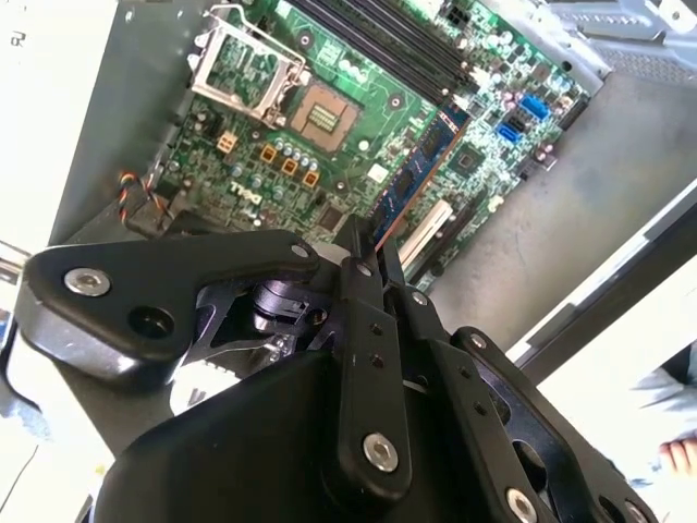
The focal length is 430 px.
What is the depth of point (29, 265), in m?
0.07
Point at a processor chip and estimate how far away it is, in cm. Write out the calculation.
Pixel: (325, 117)
Endpoints: (300, 102), (347, 132)
Size in pixels = √((347 − 300)² + (132 − 102)²) = 56 px
Physical size ≈ 4.0 cm
Distance from the camera = focal length × physical size / size in pixels = 430 × 4.0 / 56 = 30.7 cm
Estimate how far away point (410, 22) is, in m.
0.28
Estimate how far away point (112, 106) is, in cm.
20.0
